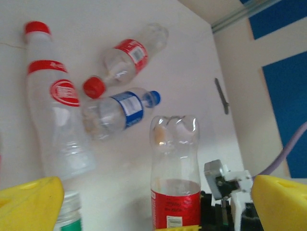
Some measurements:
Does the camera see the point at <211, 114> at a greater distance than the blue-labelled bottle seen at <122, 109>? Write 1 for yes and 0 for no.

1

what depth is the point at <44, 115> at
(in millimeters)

208 millimeters

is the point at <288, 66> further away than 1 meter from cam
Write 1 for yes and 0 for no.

0

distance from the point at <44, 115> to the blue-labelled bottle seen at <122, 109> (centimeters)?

9.9 centimeters

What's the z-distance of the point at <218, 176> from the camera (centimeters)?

23.2 centimeters

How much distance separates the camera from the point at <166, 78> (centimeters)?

47.0 centimeters

